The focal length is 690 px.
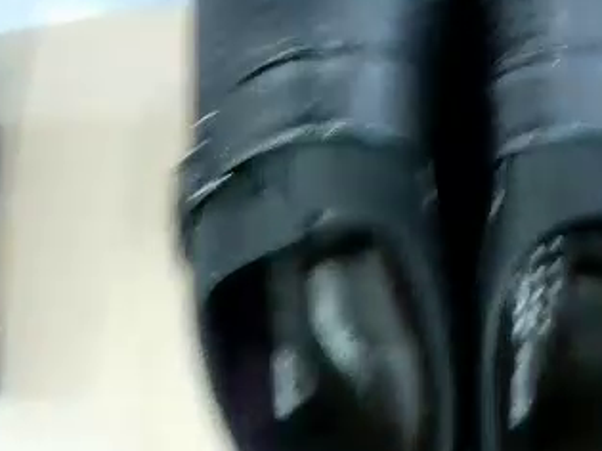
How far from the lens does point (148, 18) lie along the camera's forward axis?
36.3 centimetres

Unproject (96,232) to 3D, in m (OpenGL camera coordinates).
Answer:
(-0.111, -0.002, -0.364)

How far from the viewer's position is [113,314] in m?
0.36

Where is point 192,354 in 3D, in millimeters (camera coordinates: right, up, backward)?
(-56, -64, -345)

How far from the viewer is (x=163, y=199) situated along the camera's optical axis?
0.35 metres

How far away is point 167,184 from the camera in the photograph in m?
0.35

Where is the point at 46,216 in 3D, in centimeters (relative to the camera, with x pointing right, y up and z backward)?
(-14.3, 0.7, -37.3)

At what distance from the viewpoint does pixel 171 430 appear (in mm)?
347

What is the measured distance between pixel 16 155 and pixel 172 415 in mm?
174

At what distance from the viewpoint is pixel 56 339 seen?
0.37m

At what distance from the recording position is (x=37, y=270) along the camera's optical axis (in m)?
0.37

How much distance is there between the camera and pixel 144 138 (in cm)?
35.9

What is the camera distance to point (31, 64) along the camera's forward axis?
382 millimetres
